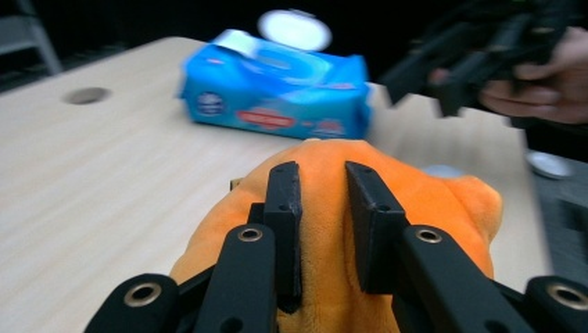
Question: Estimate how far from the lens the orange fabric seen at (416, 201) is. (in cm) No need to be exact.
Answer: About 10 cm.

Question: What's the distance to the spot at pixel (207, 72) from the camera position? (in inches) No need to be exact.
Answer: About 12 in.

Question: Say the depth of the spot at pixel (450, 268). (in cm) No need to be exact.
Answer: About 6 cm.

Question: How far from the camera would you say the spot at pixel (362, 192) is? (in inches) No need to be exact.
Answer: About 3 in.

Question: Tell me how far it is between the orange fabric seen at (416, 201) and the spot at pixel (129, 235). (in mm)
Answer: About 214 mm.

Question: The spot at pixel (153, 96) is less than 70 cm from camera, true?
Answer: Yes.

